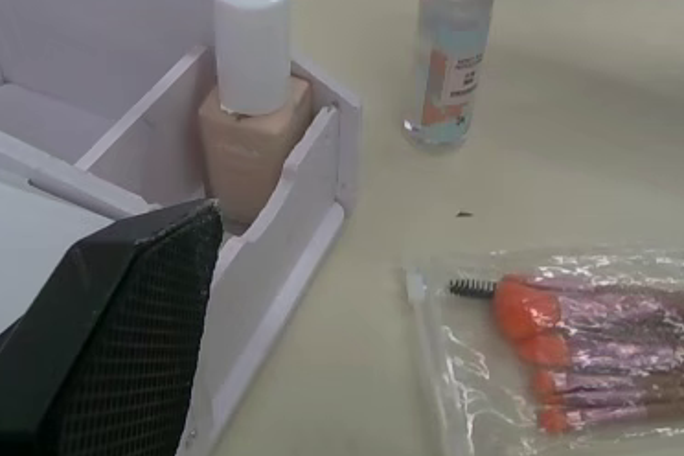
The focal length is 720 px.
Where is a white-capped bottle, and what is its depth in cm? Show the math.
Location: (456, 6)
Endpoints: (417, 37), (485, 45)
Size in pixels = sqrt((485 - 417)**2 + (45 - 37)**2) = 68 px
True size ~ 2.9 cm
Distance = focal length * true size / size in pixels = 720 * 2.9 / 68 = 30.7 cm
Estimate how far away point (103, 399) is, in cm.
6.5
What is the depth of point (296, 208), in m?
0.26
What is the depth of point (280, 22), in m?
0.23
